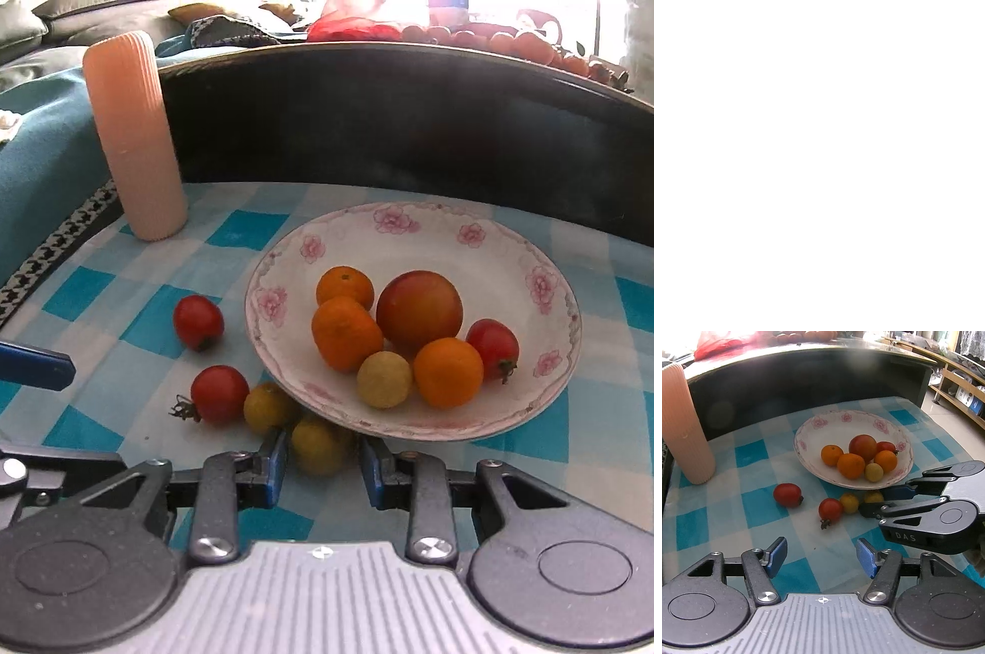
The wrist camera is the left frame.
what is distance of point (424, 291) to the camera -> I'd say 17.2 centimetres.
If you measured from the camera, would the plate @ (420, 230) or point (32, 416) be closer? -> The closer one is point (32, 416).
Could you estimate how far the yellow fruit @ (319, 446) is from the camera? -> About 14.9 centimetres.
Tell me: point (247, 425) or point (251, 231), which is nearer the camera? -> Point (247, 425) is nearer the lens.
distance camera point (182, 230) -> Looks like 32.0 centimetres.
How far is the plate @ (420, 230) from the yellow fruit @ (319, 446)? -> My estimate is 17.4 centimetres.
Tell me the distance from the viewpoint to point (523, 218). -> Approximately 28.2 centimetres.
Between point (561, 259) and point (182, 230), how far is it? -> My estimate is 32.7 centimetres.
